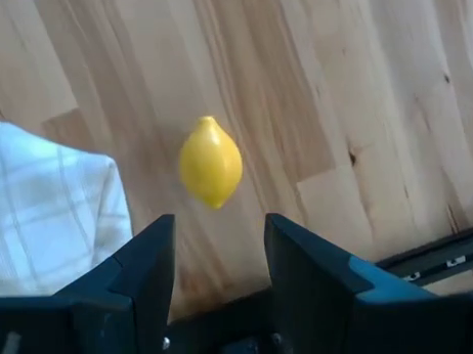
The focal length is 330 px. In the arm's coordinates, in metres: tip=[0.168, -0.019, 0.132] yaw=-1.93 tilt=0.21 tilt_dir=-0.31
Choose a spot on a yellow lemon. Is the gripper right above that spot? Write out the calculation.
Yellow lemon: pixel (210, 156)
Spot straight below the gripper: (207, 175)
Error right in the image ~ 0.002 m
Error up in the image ~ 0.012 m
Image right, in the arm's axes = (cos(yaw), sin(yaw)) = (cos(-1.93), sin(-1.93)) = (-0.352, -0.936)
Image up, in the arm's axes = (-sin(yaw), cos(yaw)) = (0.936, -0.352)
Move = error right * image right + error up * image up = 0.002 * (-0.352, -0.936) + 0.012 * (0.936, -0.352) = (0.011, -0.006) m
Target = tip + move = (0.168, -0.019) + (0.011, -0.006) = (0.179, -0.025) m
Length of the move = sqrt(0.011**2 + (-0.006)**2) = 0.013 m
Lined up (within 0.02 m)? 0.013 < 0.02, so yes
